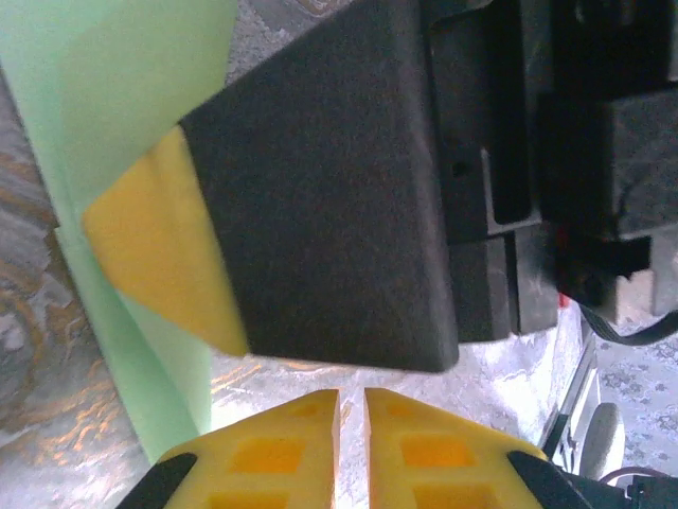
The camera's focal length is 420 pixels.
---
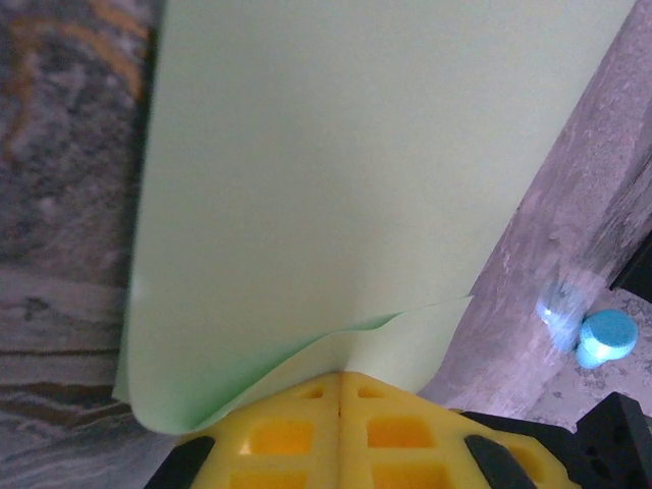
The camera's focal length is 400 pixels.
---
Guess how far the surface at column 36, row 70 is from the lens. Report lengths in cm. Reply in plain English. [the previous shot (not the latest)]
The range from the camera to the surface at column 36, row 70 is 9.5 centimetres.
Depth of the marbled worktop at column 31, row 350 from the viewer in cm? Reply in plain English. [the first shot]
The z-distance from the camera to the marbled worktop at column 31, row 350 is 9.4 centimetres.
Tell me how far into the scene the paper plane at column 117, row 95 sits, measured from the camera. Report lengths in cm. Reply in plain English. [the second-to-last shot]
The camera sees the paper plane at column 117, row 95 at a depth of 10.9 centimetres.
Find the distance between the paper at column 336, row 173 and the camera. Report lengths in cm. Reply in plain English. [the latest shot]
The depth of the paper at column 336, row 173 is 5.7 centimetres.
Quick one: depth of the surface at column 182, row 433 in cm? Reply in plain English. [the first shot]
The range from the camera to the surface at column 182, row 433 is 12.1 centimetres.
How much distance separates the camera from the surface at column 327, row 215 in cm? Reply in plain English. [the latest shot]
The picture puts the surface at column 327, row 215 at a depth of 6.1 centimetres.
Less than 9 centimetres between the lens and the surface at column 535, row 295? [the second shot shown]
no
